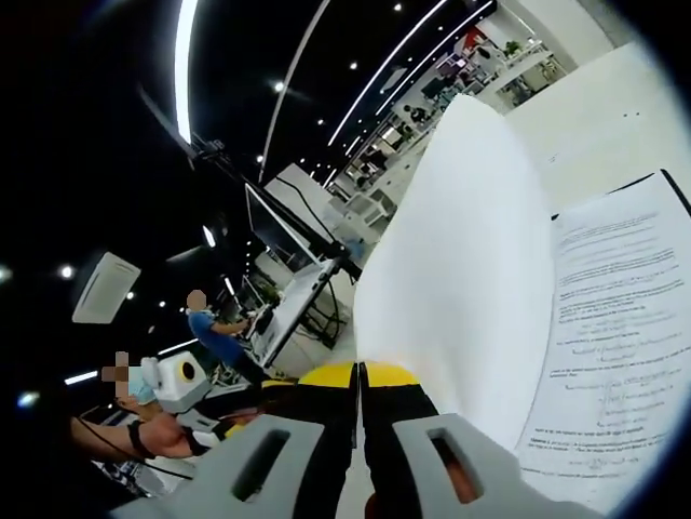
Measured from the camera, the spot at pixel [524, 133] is 0.39 meters away.
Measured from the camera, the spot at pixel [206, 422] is 0.16 meters away.
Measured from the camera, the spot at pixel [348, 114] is 4.52 meters away.
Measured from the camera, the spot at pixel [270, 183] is 4.49 meters away.
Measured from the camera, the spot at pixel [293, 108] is 3.23 meters away.
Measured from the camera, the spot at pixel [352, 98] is 4.16 meters away.
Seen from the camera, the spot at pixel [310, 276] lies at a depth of 0.52 meters.
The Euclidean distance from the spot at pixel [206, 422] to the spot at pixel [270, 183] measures 5.02 meters.
